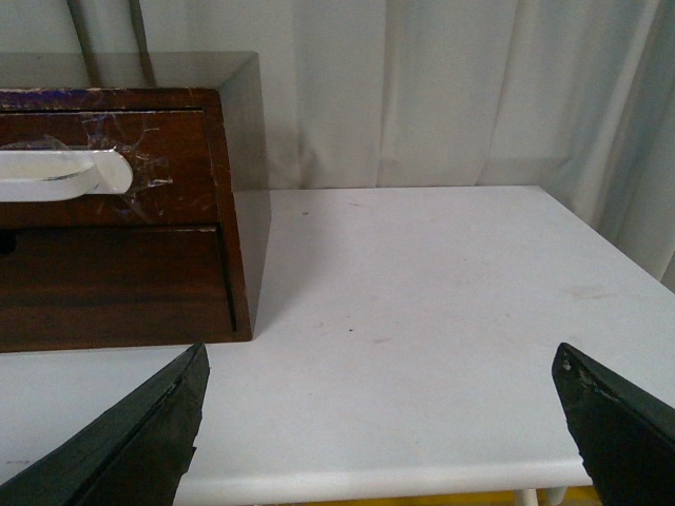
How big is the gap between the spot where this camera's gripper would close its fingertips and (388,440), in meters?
0.23

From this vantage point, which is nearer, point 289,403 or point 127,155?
point 127,155

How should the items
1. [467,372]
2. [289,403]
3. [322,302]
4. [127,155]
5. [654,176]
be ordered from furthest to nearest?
[654,176]
[322,302]
[467,372]
[289,403]
[127,155]

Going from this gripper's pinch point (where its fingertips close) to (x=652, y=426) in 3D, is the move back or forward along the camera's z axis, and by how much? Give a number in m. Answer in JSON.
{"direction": "back", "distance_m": 0.028}

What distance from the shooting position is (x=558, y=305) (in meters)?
0.43

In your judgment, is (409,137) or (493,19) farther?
(409,137)

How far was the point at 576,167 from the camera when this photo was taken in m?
0.68

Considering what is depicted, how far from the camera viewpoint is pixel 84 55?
48.6cm

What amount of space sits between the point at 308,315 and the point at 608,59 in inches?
22.22

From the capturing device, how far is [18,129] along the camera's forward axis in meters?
0.27

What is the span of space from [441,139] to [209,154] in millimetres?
449

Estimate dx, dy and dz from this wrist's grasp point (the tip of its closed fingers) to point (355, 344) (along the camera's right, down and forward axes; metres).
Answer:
(0.009, 0.056, 0.280)

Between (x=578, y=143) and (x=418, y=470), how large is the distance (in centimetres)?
60.1

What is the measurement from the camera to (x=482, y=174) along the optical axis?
68.4 centimetres

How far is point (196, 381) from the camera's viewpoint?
93 mm

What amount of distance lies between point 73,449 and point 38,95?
0.27 m

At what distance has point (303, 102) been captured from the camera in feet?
1.96

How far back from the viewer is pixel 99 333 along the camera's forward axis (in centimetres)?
35.4

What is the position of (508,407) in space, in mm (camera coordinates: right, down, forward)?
(132, 115, 321)

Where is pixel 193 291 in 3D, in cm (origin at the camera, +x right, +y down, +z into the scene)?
(-11.5, 2.7, 33.5)

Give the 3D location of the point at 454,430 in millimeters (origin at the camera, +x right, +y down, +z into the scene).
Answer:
(85, 126, 303)

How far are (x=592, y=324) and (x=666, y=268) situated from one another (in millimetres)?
318

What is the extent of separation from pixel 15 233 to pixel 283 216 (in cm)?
34.0

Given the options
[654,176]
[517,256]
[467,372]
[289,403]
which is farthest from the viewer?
[654,176]

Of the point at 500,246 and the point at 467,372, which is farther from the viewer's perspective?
the point at 500,246

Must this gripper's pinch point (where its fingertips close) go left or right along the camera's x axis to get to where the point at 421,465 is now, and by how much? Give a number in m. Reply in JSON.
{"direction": "right", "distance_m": 0.048}

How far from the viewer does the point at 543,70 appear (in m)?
0.59
